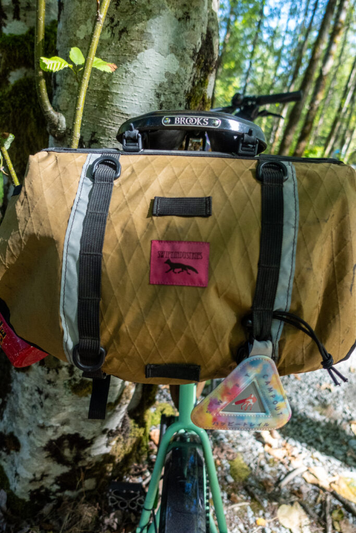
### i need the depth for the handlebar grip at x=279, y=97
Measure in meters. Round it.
Around 0.70 meters

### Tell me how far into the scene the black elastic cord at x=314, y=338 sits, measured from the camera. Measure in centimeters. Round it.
Around 36 centimeters

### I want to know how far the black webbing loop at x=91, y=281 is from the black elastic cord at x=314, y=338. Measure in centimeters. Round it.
Around 20 centimeters

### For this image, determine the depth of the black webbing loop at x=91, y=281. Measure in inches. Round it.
Around 15 inches

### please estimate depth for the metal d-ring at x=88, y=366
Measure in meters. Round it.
Around 0.38 meters

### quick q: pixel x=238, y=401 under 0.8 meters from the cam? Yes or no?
Yes

